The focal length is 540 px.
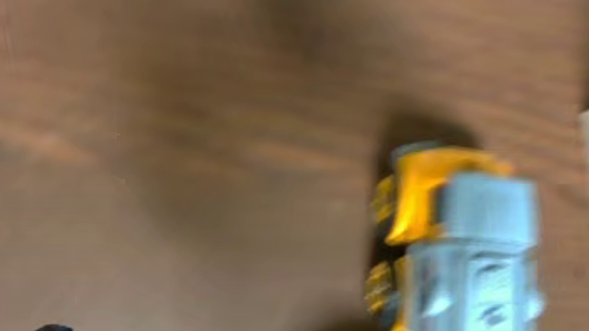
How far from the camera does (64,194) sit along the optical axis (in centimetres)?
25.6

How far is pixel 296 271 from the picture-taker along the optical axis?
0.27m

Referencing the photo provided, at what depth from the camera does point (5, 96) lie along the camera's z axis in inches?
10.24

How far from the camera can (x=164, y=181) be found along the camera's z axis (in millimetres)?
264

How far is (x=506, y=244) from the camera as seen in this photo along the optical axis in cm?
21.2

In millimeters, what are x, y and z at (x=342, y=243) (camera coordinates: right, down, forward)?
(25, 39, 271)

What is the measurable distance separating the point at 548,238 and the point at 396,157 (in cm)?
10.3

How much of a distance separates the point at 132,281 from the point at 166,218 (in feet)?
0.11

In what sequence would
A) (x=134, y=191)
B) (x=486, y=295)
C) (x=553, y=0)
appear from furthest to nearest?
(x=553, y=0) > (x=134, y=191) > (x=486, y=295)

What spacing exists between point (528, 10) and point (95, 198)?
259 mm

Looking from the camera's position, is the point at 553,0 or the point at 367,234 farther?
the point at 553,0

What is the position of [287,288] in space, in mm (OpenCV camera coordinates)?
(-3, 59, 264)

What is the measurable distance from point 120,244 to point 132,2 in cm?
12.0

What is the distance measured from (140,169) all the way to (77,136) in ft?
0.11

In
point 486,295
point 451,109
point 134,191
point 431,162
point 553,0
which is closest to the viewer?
point 486,295

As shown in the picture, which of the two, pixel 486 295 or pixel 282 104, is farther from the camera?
pixel 282 104

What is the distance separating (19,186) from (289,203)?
0.12 meters

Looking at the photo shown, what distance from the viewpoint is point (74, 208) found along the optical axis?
256mm

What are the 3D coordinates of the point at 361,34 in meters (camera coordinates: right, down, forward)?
(0.037, -0.071, 0.293)

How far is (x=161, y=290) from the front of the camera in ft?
0.84

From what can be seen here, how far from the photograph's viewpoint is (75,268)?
0.825ft

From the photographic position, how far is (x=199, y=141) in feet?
0.89

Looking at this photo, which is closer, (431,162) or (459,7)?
(431,162)
